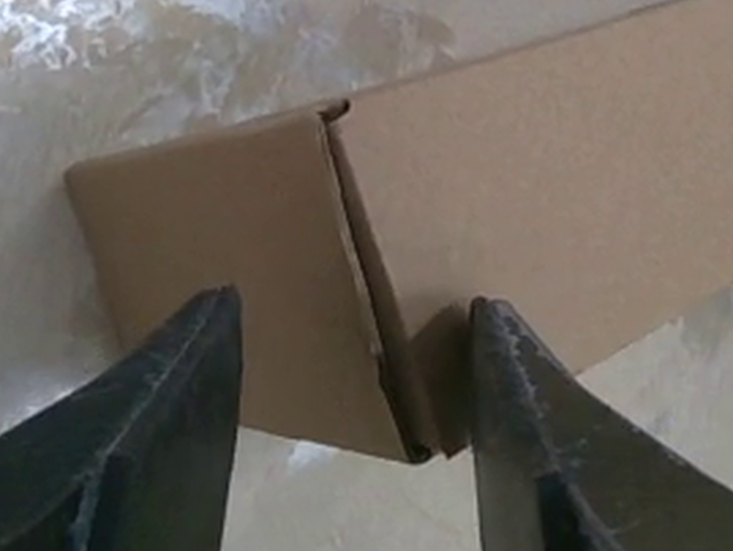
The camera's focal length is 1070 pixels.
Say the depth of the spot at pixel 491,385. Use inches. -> Approximately 4.5 inches.
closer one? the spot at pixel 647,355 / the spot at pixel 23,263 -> The spot at pixel 23,263.
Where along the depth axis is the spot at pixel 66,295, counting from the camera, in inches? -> Approximately 8.4 inches.
